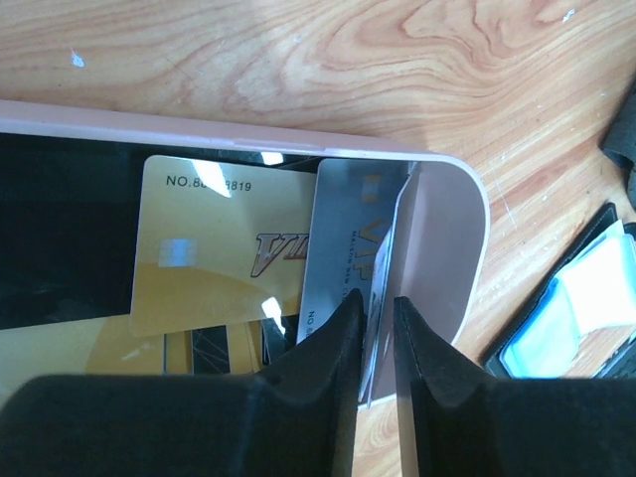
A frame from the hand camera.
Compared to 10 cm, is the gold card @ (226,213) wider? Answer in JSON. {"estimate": false}
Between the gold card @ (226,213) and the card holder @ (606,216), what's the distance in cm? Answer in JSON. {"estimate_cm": 28.6}
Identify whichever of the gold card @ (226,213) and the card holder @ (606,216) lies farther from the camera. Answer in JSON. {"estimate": "card holder"}
